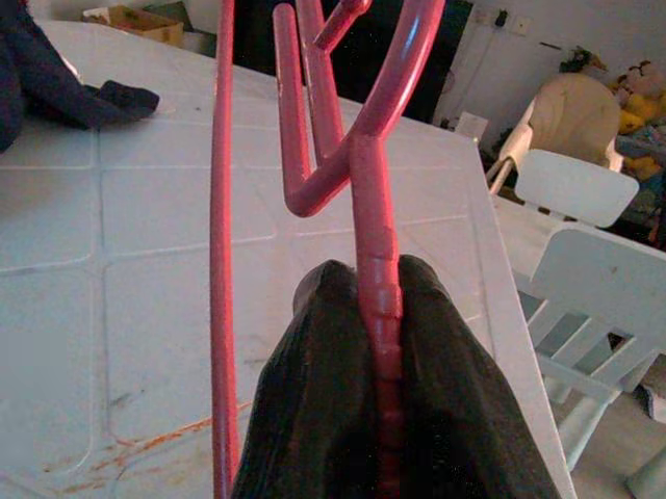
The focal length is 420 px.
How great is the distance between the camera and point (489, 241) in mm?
355

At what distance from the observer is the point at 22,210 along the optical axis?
223 millimetres

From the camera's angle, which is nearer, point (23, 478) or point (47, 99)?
point (23, 478)

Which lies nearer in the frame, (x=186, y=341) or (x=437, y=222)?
(x=186, y=341)

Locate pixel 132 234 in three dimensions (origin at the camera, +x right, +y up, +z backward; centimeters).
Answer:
(-11.1, 0.5, -23.1)

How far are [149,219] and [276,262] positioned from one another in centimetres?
7.9

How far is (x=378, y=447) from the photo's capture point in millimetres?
64

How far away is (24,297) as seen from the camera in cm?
17.4

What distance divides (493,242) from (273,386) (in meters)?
0.326

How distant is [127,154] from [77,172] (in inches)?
1.89

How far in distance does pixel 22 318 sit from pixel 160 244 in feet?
0.250

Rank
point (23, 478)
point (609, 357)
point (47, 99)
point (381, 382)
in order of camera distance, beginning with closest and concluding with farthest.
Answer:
point (381, 382) → point (23, 478) → point (47, 99) → point (609, 357)

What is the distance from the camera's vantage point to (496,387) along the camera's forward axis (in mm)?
62

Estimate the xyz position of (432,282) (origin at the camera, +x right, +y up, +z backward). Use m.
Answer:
(0.018, -0.007, -0.077)

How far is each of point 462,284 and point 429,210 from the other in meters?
0.114

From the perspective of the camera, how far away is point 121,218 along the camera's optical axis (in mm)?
241

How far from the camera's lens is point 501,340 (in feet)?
0.785

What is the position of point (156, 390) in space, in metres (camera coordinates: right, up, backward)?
(-0.065, -0.053, -0.153)

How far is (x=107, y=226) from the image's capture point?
23.2 cm

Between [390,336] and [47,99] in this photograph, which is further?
[47,99]

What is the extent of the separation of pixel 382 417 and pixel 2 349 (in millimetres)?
153

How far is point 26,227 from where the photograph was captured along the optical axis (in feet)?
0.697

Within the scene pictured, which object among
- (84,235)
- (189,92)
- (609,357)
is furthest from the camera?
(609,357)
